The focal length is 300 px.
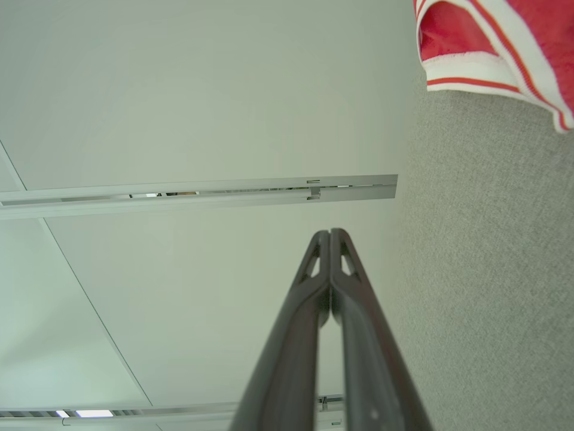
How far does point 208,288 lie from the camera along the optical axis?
3.236 ft

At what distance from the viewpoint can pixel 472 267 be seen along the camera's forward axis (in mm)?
222

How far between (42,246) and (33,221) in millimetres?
83

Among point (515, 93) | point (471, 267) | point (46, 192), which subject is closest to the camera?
point (515, 93)

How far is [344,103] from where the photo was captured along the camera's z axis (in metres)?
0.692

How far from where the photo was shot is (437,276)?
291 mm

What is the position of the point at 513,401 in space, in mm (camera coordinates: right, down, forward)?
(152, 126, 178)

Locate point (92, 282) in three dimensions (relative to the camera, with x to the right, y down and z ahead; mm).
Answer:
(-605, 211, 982)

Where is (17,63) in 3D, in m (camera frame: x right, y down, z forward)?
(-0.601, -0.339, 0.689)

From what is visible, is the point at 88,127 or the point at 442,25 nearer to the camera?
the point at 442,25

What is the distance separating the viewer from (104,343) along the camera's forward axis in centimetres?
112.6

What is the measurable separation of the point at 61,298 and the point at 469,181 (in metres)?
1.214

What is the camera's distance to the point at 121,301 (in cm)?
102.0

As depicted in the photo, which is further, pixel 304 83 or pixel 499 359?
pixel 304 83

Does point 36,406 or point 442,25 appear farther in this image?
point 36,406

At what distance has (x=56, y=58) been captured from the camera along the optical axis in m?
0.681

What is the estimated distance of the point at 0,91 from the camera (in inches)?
28.44

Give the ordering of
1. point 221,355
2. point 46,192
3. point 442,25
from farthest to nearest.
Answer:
point 221,355 → point 46,192 → point 442,25

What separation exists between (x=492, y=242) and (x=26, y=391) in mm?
1837

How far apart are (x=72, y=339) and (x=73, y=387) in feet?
1.084

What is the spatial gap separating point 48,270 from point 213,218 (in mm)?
552

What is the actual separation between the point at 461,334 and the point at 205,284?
0.849 meters

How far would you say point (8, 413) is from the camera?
1.372 metres
